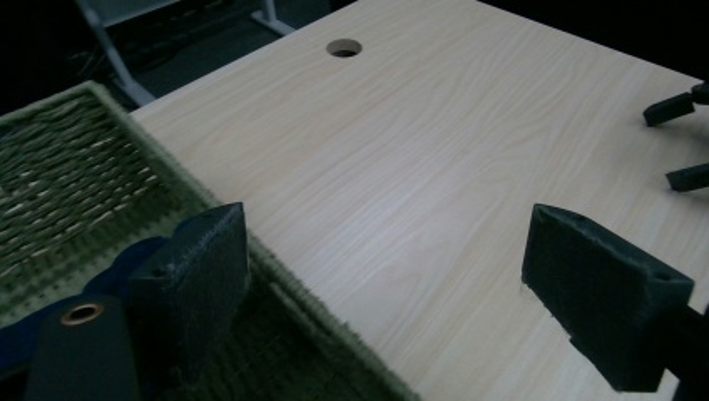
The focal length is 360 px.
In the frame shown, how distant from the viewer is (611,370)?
70 millimetres

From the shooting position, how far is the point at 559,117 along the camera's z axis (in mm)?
412

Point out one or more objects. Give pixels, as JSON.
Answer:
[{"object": "dark blue cloth", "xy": [132, 254]}]

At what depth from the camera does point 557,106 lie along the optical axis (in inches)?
16.77

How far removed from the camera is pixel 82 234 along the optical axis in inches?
12.22

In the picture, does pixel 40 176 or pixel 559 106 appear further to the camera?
pixel 559 106

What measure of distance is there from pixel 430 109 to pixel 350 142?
0.352ft

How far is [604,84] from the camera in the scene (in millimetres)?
451

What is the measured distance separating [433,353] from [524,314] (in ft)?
0.254

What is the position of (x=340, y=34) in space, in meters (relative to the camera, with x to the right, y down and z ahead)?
(-0.021, -0.239, 0.518)

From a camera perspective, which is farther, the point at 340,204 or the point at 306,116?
the point at 306,116

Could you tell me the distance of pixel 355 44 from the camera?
51.1cm

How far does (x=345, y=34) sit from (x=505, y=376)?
1.526 feet

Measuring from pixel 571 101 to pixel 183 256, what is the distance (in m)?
0.484

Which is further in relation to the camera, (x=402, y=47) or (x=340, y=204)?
(x=402, y=47)

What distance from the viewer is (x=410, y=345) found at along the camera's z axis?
261mm

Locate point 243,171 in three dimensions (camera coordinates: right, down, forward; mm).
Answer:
(-111, -29, 362)

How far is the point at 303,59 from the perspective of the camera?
0.480 meters
